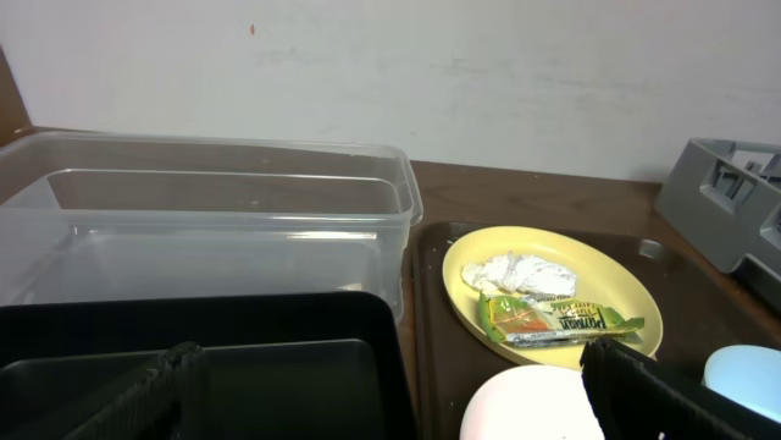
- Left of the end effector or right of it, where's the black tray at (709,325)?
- right
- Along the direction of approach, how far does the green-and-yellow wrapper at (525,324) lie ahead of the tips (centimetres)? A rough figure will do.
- 17 cm
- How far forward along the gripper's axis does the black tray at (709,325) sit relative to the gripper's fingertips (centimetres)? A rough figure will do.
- 20 cm
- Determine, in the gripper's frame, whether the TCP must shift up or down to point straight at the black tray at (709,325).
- down
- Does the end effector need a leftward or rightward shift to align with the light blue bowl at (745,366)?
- right
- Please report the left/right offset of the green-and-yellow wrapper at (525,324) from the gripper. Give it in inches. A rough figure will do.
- right: 4 in
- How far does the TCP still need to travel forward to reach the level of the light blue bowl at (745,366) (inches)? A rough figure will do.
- 5 in
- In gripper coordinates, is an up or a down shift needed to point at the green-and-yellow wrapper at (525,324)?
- down
